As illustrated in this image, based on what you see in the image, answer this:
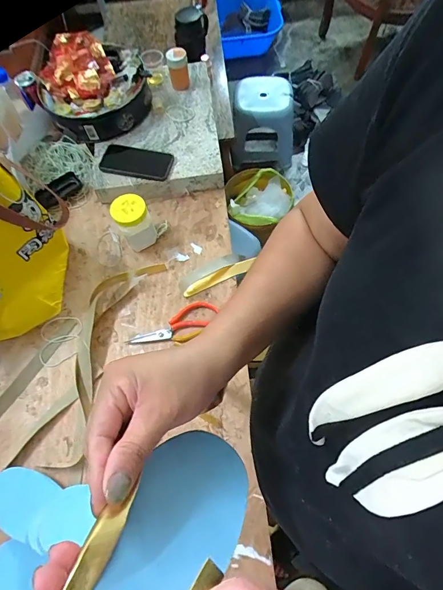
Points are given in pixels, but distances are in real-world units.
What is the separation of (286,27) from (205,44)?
1186 mm

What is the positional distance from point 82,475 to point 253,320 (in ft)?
1.648

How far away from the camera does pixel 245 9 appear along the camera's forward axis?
205.2 cm

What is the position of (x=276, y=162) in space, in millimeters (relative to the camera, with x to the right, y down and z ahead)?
(264, -636, 1722)

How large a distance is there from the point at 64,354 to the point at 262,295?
1.755ft

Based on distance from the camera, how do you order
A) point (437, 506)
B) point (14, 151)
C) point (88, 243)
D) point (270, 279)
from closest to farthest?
1. point (437, 506)
2. point (270, 279)
3. point (88, 243)
4. point (14, 151)

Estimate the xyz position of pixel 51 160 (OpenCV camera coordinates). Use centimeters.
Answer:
(-42.5, -33.7, 90.1)

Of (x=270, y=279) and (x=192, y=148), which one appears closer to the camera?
(x=270, y=279)

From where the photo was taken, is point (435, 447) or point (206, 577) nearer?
point (435, 447)

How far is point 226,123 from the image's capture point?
124.0 cm

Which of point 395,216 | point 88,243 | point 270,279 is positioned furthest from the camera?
point 88,243

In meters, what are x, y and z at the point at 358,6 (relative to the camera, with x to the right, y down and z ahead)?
(0.687, -1.450, 1.807)

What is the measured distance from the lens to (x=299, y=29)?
86.24 inches

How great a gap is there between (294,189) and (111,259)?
1.135 metres

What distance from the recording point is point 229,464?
284 millimetres

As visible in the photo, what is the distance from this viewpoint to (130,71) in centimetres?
87.5

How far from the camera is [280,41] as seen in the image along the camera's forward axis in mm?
2137

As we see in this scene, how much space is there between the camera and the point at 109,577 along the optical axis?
19.3 cm

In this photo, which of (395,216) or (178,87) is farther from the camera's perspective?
(178,87)

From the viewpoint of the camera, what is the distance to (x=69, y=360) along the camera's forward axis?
0.711m

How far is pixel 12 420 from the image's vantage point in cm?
66.9

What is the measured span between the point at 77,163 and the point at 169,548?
0.896 metres

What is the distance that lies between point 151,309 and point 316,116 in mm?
1525
